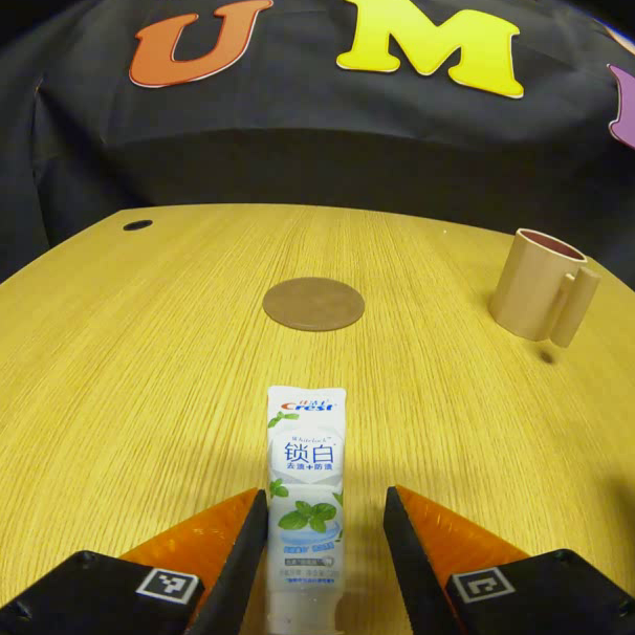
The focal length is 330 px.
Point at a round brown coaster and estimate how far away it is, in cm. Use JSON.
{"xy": [313, 304], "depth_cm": 29.6}
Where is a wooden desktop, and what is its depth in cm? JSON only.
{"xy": [84, 396], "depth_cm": 19.0}
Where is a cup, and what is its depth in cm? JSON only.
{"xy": [543, 285], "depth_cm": 23.4}
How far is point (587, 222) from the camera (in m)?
0.503
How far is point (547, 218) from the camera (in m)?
0.526
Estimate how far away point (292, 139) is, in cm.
46.2
